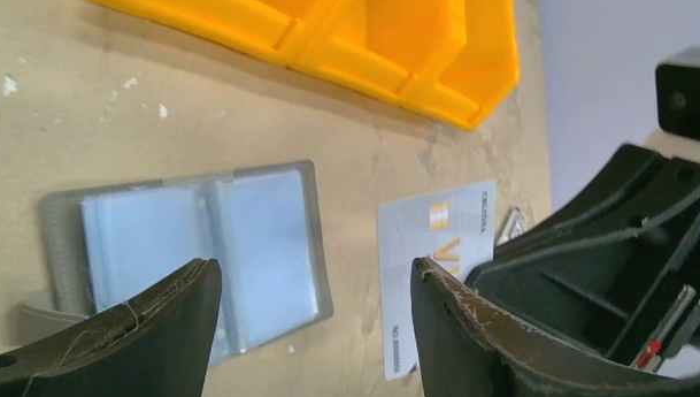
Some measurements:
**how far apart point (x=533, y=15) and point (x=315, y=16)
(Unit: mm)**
592

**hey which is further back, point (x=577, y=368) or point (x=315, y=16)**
point (x=315, y=16)

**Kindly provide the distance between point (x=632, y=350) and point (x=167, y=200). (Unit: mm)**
228

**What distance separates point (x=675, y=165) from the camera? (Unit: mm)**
230

